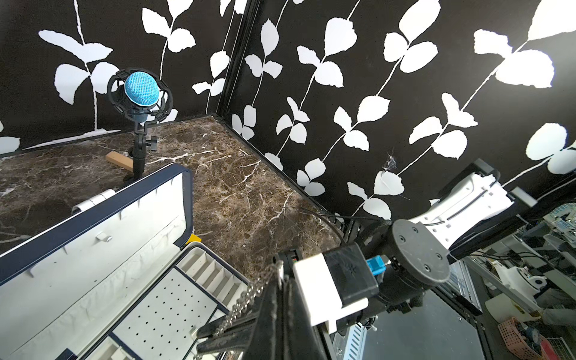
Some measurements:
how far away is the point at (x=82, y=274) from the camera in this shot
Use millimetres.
237
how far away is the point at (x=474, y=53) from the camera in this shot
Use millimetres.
482
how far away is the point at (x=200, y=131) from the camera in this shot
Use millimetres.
763
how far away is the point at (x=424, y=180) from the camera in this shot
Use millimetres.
633
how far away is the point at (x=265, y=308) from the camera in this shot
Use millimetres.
74
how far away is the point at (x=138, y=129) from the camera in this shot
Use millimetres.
354
